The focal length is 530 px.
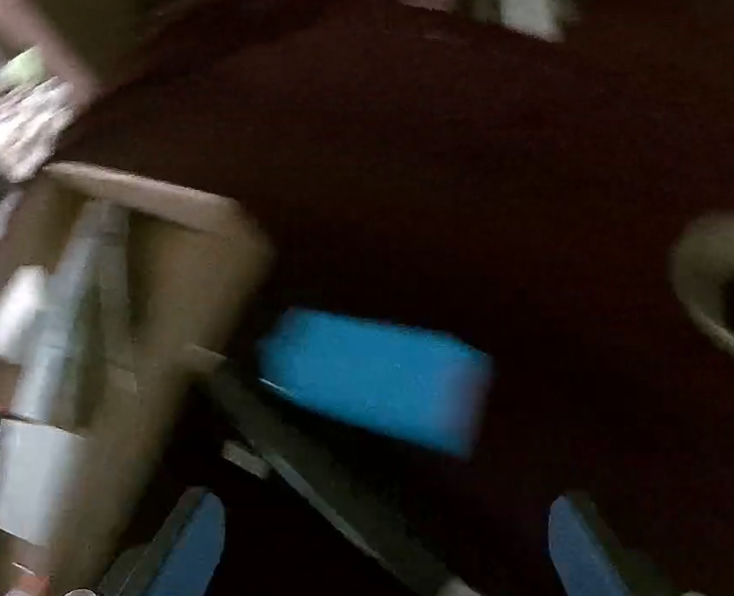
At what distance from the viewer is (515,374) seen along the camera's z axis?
0.570 ft

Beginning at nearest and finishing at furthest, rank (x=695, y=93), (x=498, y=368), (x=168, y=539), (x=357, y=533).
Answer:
(x=168, y=539)
(x=357, y=533)
(x=498, y=368)
(x=695, y=93)

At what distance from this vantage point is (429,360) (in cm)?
16.8

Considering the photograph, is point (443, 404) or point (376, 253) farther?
point (376, 253)

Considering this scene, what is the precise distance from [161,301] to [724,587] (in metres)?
0.264

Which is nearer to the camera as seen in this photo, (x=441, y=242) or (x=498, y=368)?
(x=498, y=368)

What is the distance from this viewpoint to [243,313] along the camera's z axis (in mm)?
231

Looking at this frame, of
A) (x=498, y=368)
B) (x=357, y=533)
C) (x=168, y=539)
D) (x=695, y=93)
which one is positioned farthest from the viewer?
(x=695, y=93)

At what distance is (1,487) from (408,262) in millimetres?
223

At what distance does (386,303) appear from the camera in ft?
0.675

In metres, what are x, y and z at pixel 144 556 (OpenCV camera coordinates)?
(-0.042, 0.046, 0.082)

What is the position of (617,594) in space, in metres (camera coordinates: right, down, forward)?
(0.042, 0.048, 0.070)

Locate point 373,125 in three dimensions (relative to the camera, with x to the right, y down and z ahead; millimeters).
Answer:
(3, -89, 259)

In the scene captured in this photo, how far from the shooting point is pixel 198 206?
0.755 feet

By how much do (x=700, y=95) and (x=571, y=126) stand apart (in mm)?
70

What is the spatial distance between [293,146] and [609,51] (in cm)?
17.4

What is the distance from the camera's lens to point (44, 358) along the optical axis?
25.0 centimetres

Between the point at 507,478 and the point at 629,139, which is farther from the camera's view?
the point at 629,139

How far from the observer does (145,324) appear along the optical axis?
245 millimetres

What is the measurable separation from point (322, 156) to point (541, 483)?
0.187 metres

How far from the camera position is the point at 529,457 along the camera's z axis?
0.521 feet

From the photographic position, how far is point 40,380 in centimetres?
23.9

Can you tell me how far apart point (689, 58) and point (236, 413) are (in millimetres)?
271
